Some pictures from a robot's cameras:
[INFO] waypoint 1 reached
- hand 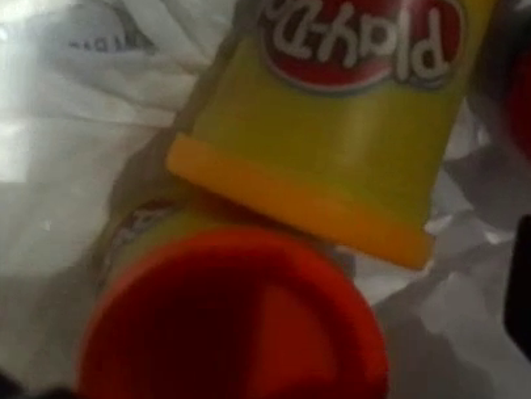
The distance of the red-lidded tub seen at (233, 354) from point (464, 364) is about 84 mm.
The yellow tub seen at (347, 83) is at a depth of 168 mm.
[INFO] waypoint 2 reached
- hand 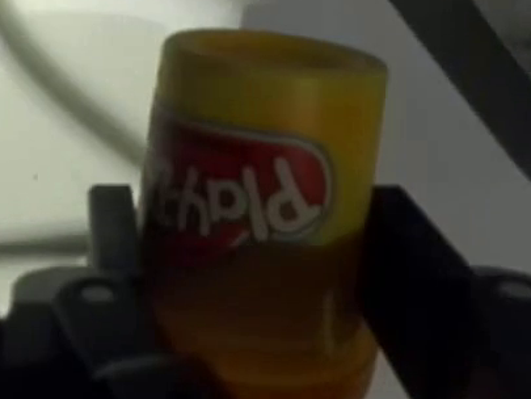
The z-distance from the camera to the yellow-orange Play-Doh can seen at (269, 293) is 154 mm.
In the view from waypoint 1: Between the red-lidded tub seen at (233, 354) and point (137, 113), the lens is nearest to the red-lidded tub seen at (233, 354).
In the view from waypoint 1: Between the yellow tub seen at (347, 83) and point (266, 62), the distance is 15 mm.
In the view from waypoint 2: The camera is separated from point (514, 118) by 252 mm.
